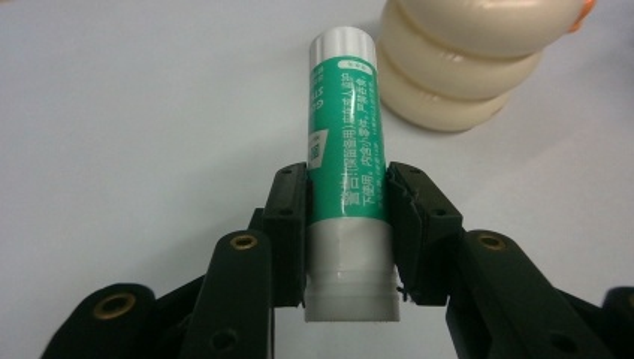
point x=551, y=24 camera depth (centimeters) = 15.8
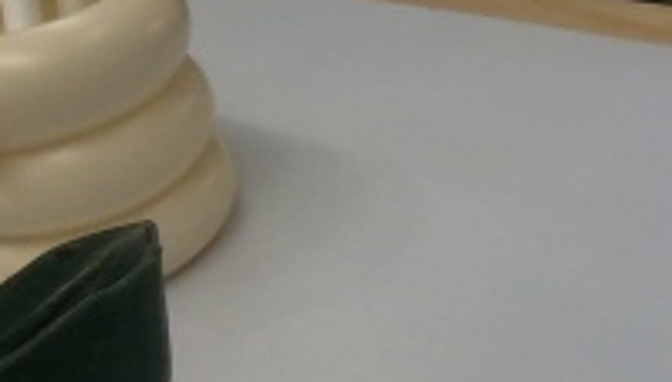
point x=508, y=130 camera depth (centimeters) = 32.2
